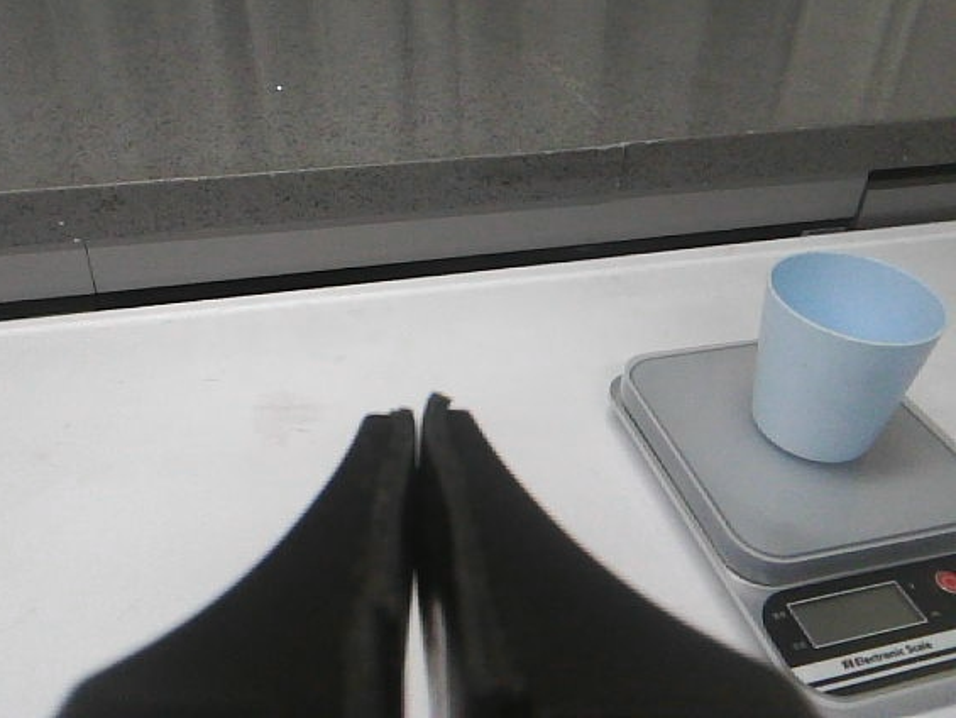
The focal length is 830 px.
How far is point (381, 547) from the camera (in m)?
0.082
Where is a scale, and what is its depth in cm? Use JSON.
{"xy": [833, 556], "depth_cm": 36.5}
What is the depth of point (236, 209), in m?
0.553
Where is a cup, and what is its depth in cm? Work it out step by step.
Pixel: (823, 332)
Endpoints: (821, 462), (866, 258)
Size in the image = √((866 - 821)² + (462 - 258)²) = 209 px
Actual size ≈ 9.9 cm
Depth = focal length · actual size / size in the image = 830 · 9.9 / 209 = 39.3 cm
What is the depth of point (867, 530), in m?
0.374
